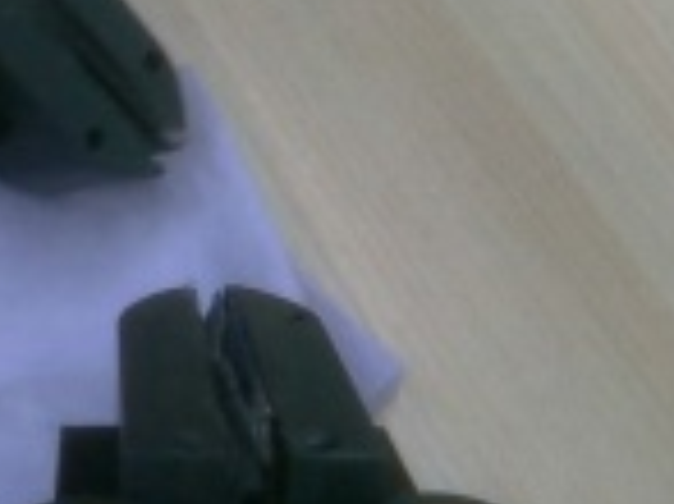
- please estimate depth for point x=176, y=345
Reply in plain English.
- 3.4 inches or so.
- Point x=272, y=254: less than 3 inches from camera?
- No
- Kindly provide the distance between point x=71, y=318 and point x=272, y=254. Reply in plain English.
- 1.3 inches or so.
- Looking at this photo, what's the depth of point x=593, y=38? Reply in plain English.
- Around 7.4 inches.
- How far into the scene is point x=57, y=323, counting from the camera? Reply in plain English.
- Around 5.8 inches.
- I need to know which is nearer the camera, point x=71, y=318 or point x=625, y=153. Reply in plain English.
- point x=71, y=318
